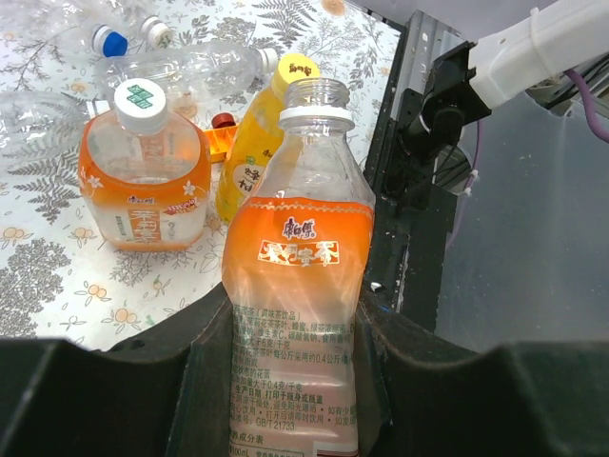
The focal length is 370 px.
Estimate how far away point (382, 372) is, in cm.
7.0
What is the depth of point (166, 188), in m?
0.263
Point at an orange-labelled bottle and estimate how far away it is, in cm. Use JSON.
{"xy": [299, 237], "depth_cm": 10.9}
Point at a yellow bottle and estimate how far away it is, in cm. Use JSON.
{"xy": [259, 138], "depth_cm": 28.2}
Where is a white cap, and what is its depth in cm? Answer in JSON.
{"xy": [140, 100], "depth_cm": 22.0}
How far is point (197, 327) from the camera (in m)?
0.086
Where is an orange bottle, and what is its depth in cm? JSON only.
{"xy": [145, 167], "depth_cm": 25.1}
